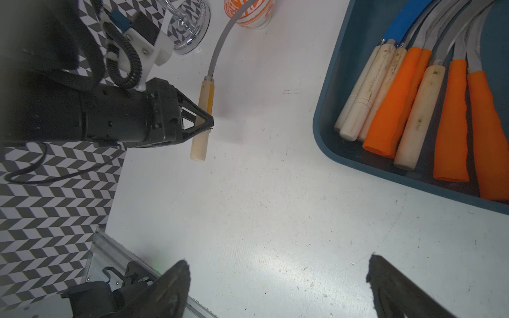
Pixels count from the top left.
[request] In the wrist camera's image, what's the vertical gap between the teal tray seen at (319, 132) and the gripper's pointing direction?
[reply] 1.8 cm up.
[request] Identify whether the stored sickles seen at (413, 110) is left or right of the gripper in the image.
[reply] The stored sickles seen at (413, 110)? right.
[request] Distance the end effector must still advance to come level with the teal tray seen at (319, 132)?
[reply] The teal tray seen at (319, 132) is 16.0 cm ahead.
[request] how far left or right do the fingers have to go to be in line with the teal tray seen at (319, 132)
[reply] Should be 7.0 cm to the right.
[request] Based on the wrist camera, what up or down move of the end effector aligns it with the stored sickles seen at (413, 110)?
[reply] Around 4.1 cm up, I think.
